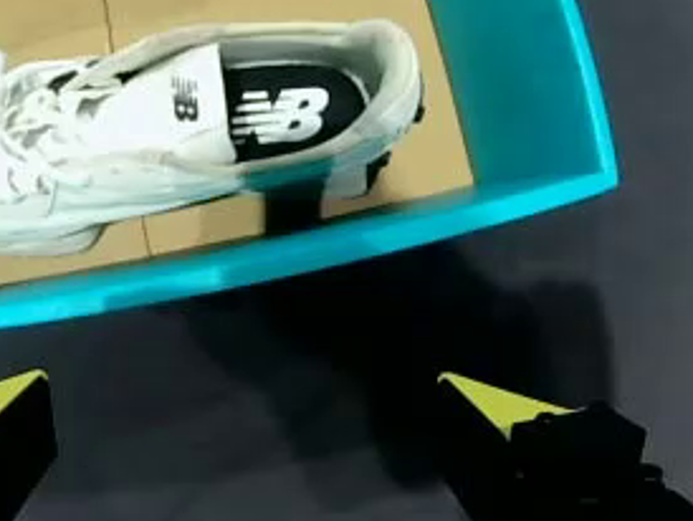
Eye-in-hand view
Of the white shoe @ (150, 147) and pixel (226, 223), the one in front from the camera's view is the white shoe @ (150, 147).
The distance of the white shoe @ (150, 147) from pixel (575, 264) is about 30.3 centimeters.
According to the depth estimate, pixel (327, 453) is 34.2 centimeters from the camera.
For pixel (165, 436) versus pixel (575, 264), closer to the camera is pixel (165, 436).
